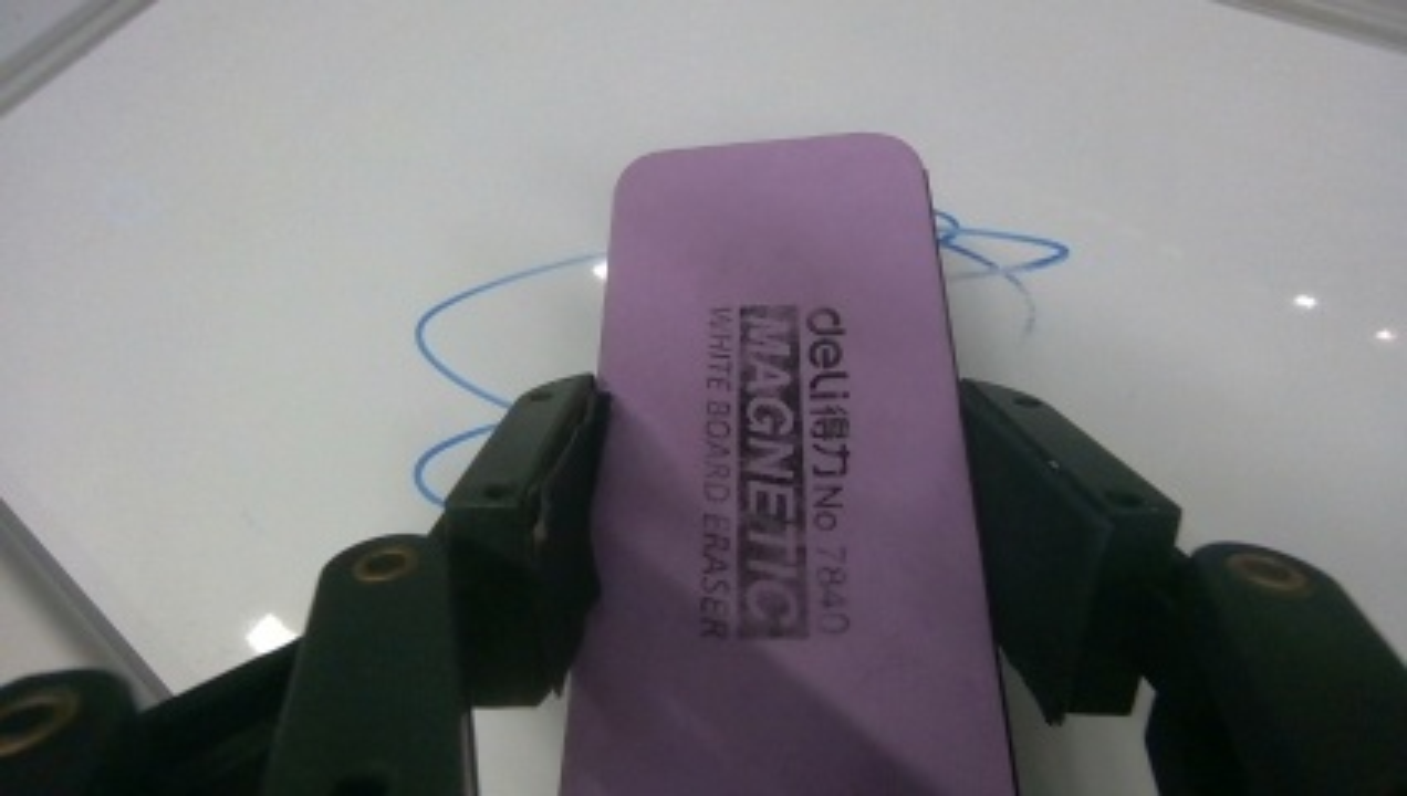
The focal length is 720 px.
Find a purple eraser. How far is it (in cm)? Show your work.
Location: (784, 674)
Opposite edges: (602, 465), (963, 465)
Span in pixels = 963 - 602 = 361 px
Actual span ≈ 4.1 cm
Distance from the camera = focal length × actual span / span in pixels = 720 × 4.1 / 361 = 8.2 cm
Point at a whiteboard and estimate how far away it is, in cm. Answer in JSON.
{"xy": [290, 170], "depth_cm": 17.2}
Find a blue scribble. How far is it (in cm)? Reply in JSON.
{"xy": [960, 240], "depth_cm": 14.0}
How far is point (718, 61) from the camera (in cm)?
16.8
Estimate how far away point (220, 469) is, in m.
0.140
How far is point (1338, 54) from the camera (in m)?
0.146
